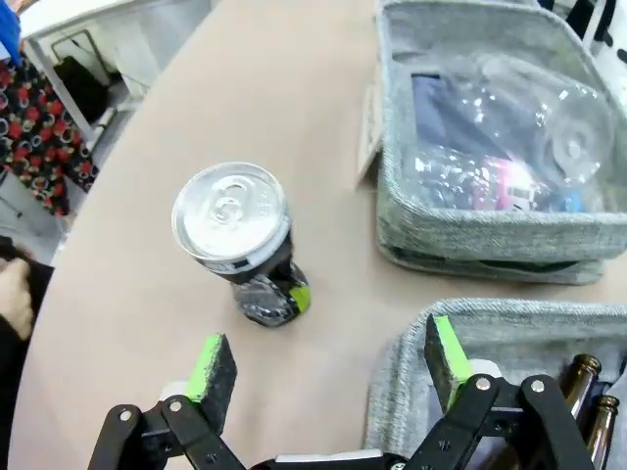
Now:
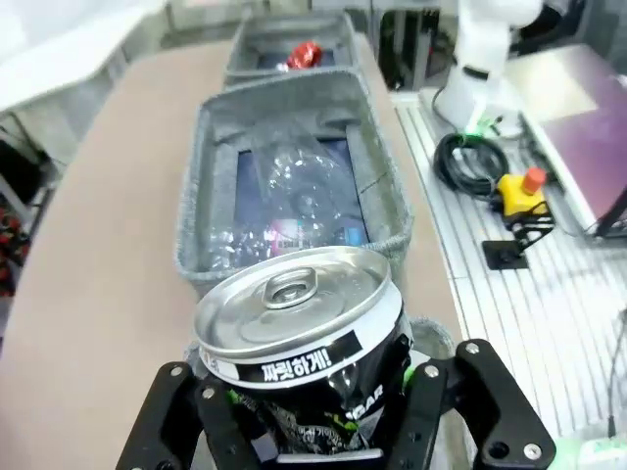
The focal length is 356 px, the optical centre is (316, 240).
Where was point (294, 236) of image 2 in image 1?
[525, 185]
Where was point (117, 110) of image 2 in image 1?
[235, 13]
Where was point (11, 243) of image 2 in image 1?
[70, 159]
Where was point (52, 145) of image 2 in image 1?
[127, 66]
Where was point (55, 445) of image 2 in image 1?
hidden
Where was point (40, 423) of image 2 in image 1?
[101, 393]
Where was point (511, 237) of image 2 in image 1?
out of view
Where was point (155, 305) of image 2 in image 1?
[306, 245]
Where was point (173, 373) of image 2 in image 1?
on the gripper
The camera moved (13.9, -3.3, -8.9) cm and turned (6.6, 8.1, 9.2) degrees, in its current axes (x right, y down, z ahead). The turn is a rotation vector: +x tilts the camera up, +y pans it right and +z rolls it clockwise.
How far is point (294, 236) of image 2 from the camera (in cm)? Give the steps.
Same point in image 1: (525, 185)
Lens distortion: too large to triangulate
Depth: about 35.3 cm
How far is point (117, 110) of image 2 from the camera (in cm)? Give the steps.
Same point in image 1: (235, 13)
Lens distortion: too large to triangulate
Depth: about 62.2 cm
